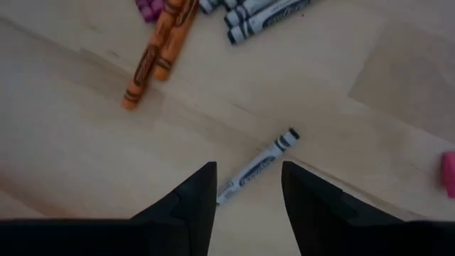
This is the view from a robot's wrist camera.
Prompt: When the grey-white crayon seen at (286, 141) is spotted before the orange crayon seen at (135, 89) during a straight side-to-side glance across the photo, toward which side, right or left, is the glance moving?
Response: Left

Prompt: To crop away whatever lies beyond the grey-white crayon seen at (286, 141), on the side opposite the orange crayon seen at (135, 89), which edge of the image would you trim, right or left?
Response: Right

